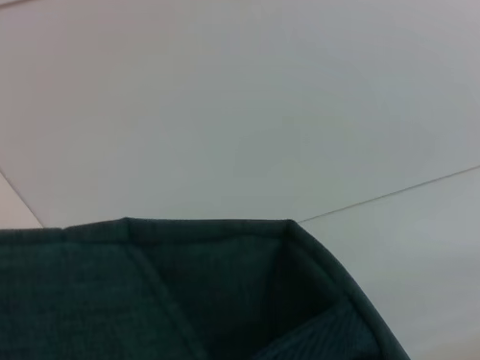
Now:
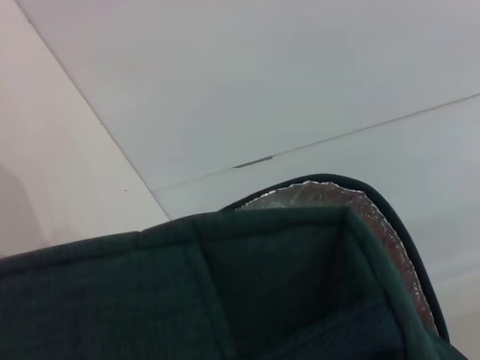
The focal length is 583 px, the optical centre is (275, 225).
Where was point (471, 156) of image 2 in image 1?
[383, 244]
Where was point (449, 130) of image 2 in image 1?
[360, 221]
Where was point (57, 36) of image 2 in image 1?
[2, 153]
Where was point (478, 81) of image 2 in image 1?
[379, 181]
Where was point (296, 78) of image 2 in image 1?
[219, 181]
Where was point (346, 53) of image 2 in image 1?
[261, 161]
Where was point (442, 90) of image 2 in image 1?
[348, 189]
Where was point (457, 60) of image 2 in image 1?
[358, 166]
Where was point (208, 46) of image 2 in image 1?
[140, 158]
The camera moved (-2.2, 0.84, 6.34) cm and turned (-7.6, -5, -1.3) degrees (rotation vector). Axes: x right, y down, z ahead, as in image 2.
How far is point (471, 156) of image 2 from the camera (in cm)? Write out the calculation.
Match in image 1: (383, 244)
Lens distortion: small
With the camera's turn undone = (383, 244) rotated by (7.6, 5, 1.3) degrees = (438, 169)
Parallax in x = 438 − 471 = -33 px
Pixels from centre = 438 − 275 = 163 px
Depth = (focal length × move right − pixels from centre × move ahead) / parallax = (583 × (-2.2) − 163 × 6.34) / (-33) = (-1282.6 − 1033.42) / (-33) = -2316.02 / (-33) = 70.2 cm
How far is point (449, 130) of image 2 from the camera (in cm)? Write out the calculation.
Match in image 1: (360, 221)
Lens distortion: small
With the camera's turn undone = (360, 221) rotated by (7.6, 5, 1.3) degrees = (415, 145)
Parallax in x = 415 − 449 = -34 px
Pixels from centre = 415 − 275 = 140 px
Depth = (focal length × move right − pixels from centre × move ahead) / parallax = (583 × (-2.2) − 140 × 6.34) / (-34) = (-1282.6 − 887.6) / (-34) = -2170.2 / (-34) = 63.8 cm
